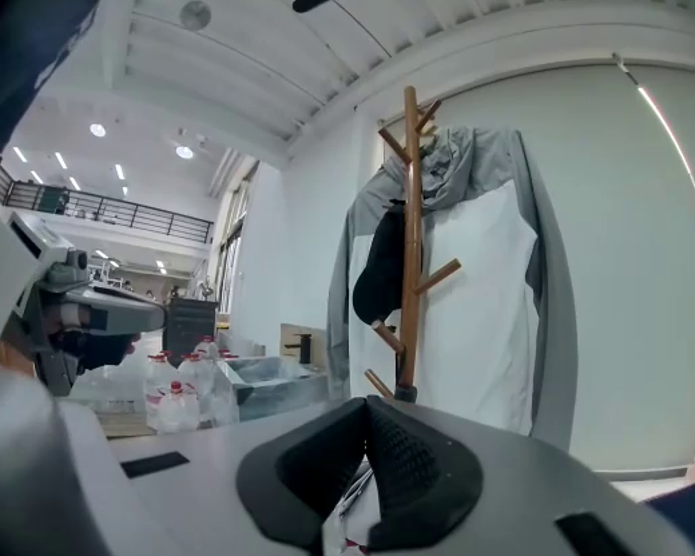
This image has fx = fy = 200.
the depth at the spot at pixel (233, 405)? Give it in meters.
0.612 m
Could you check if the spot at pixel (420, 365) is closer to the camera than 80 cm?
Yes
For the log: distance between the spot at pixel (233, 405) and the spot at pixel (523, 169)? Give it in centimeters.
102.7 cm
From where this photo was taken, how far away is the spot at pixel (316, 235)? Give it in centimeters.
137.6 cm
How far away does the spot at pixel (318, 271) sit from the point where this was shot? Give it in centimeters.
127.3 cm
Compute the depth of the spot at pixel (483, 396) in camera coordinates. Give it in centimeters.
21.3 cm
